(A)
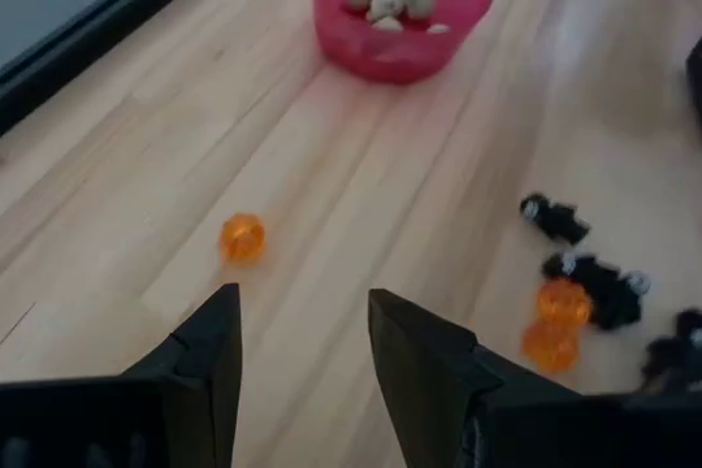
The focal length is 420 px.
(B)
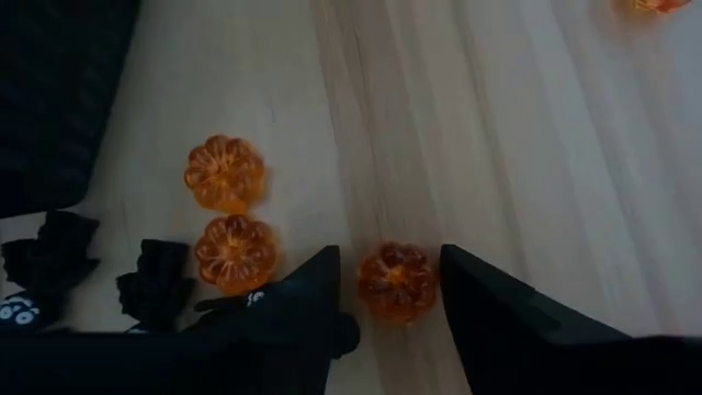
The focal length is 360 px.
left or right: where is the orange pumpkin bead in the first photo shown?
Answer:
right
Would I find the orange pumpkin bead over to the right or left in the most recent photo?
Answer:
left
